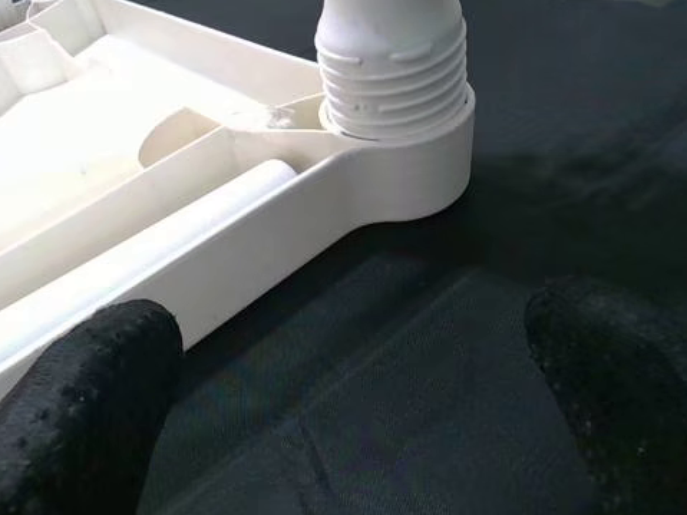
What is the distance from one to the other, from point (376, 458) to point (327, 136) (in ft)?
0.351

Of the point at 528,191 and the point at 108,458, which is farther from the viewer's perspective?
the point at 528,191

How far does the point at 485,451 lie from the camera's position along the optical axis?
0.141 m

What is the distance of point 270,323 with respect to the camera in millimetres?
185

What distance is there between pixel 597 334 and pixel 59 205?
214 millimetres

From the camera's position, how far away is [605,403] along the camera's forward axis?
79 millimetres

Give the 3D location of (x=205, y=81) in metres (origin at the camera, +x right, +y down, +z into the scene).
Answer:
(-0.076, -0.097, 0.318)

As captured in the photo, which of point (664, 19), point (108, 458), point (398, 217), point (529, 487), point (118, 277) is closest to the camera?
point (108, 458)

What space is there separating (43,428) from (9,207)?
19.4 centimetres

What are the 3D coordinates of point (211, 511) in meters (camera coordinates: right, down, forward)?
(-0.033, 0.063, 0.142)

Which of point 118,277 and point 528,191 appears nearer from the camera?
point 118,277

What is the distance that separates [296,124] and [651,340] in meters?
0.169

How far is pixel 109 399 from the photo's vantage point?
0.070m

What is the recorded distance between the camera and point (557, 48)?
0.303 meters

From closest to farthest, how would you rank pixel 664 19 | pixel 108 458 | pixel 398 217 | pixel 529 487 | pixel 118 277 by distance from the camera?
pixel 108 458
pixel 529 487
pixel 118 277
pixel 398 217
pixel 664 19

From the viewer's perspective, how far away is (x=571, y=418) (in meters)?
0.088

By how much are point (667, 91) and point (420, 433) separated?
0.658 ft

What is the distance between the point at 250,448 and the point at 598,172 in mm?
159

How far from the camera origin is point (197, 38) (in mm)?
302

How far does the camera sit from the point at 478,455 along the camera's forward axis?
141 mm

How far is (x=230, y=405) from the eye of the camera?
0.539ft

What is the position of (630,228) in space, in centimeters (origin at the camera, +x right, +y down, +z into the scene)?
(9.4, -0.9, 19.5)

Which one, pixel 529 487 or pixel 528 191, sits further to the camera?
pixel 528 191
